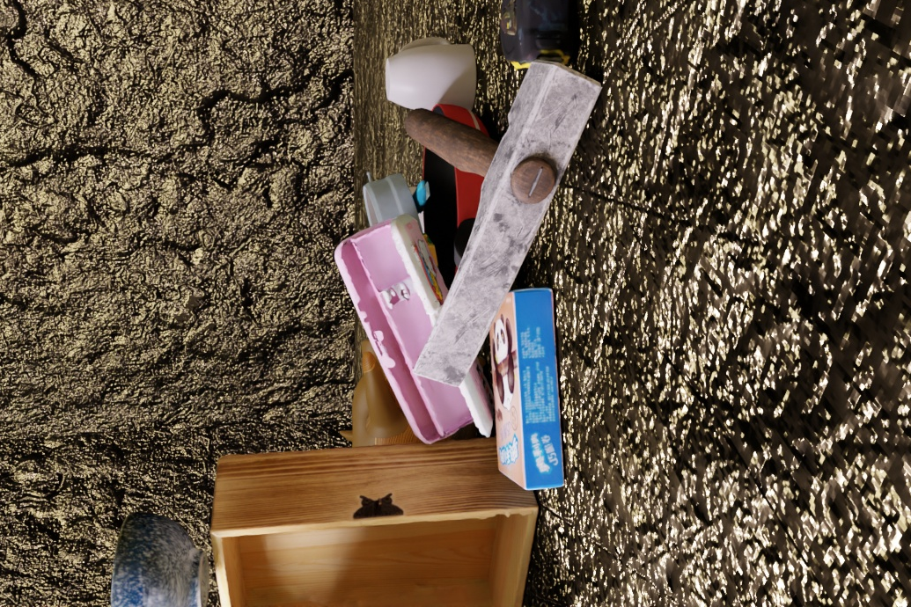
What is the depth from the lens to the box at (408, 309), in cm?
69.8
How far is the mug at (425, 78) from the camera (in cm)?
88.2
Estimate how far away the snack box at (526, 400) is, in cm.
64.7
